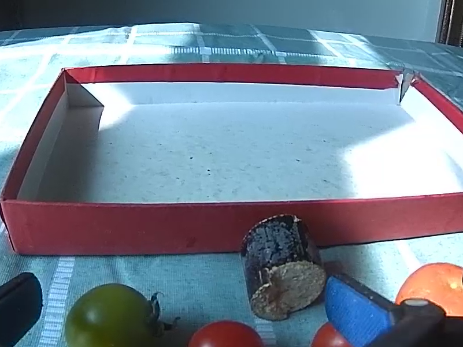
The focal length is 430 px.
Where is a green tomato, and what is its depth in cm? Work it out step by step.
Pixel: (110, 327)
Opposite edges: (68, 310), (156, 346)
Apparent size = √((156 - 68)² + (346 - 310)²) = 95 px
True size ≈ 3.4 cm
Depth = focal length · true size / apparent size = 430 · 3.4 / 95 = 15.4 cm
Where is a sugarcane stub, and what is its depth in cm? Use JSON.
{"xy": [280, 265], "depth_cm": 16.6}
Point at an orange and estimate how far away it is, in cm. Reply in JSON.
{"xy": [436, 288], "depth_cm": 15.3}
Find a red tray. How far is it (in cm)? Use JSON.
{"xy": [139, 230], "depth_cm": 19.8}
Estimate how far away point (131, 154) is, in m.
0.290
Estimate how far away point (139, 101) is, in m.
0.360
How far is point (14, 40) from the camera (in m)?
0.560
